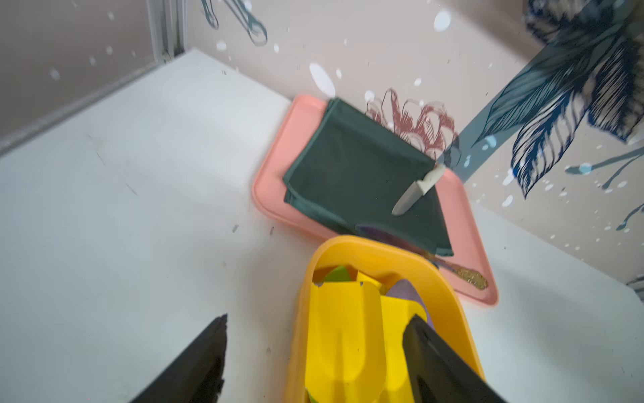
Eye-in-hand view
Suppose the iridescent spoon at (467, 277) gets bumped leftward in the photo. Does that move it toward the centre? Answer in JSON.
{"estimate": "yes"}

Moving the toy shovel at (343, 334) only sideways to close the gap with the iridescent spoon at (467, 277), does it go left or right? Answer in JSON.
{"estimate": "right"}

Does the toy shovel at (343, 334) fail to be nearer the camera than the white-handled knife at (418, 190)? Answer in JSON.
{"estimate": "no"}

